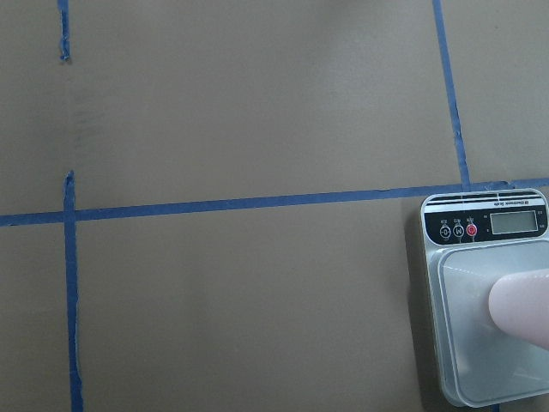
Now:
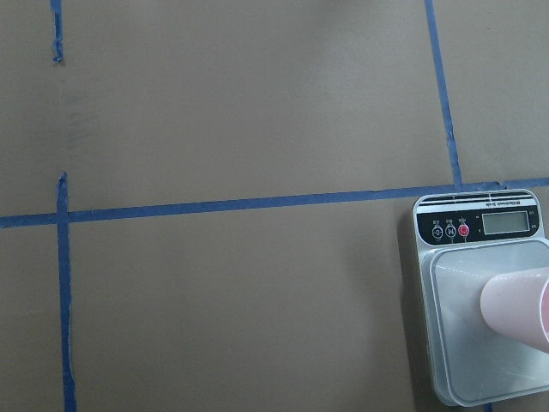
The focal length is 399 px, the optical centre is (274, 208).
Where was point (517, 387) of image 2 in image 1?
[525, 388]
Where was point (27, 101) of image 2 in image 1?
[34, 100]
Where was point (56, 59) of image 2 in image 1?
[63, 58]
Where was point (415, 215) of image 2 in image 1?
[423, 215]
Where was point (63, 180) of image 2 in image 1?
[70, 178]
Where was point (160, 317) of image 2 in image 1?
[167, 316]
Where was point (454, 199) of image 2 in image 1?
[462, 198]
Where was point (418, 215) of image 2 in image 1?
[425, 215]
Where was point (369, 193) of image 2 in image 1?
[376, 192]
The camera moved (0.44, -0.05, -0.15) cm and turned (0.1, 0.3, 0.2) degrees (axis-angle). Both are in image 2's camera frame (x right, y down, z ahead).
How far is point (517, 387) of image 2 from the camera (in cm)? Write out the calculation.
Match in image 1: (525, 388)
Lens distortion: small
Without the rotation = (525, 388) rotated by (-0.1, -0.3, -0.2) degrees = (523, 387)
Shift in x = 523 − 517 = 6 px, too small to triangulate
Estimated depth ≈ 38.0 cm
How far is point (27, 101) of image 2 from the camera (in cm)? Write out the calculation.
Match in image 1: (34, 100)
Lens distortion: small
Without the rotation = (34, 100) rotated by (-0.1, -0.3, -0.2) degrees = (31, 101)
Shift in x = 31 − 27 = 4 px, too small to triangulate
Estimated depth ≈ 37.0 cm
